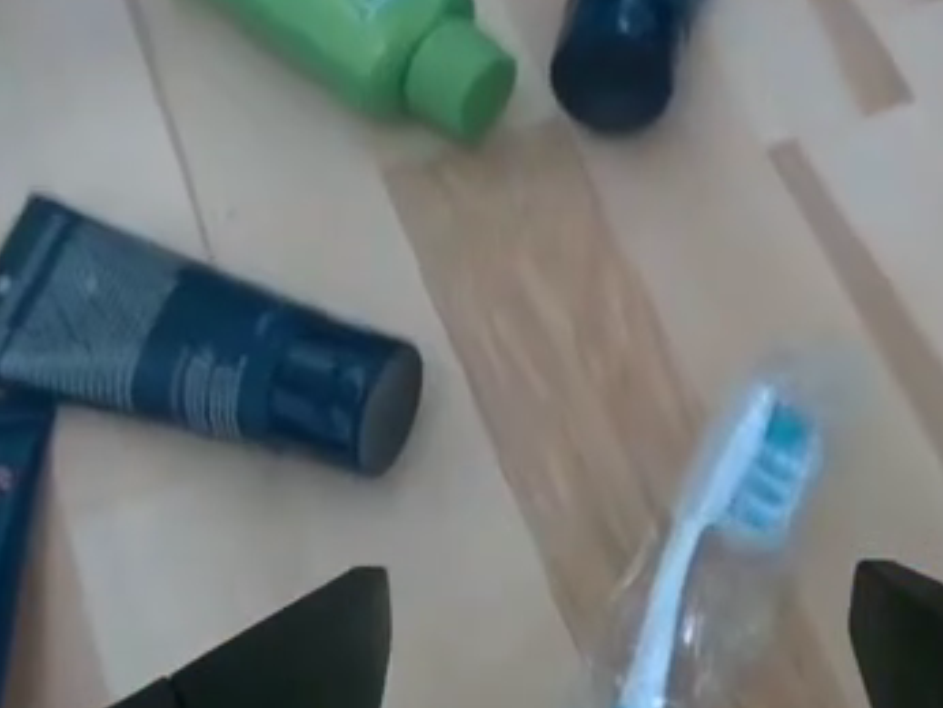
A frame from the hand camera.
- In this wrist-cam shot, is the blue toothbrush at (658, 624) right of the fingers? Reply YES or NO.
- YES
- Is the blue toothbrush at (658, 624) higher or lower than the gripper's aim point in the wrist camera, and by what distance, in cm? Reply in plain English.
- That's 4.6 cm down, gripper frame.
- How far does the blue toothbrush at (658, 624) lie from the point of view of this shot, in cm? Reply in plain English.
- Around 18.5 cm.
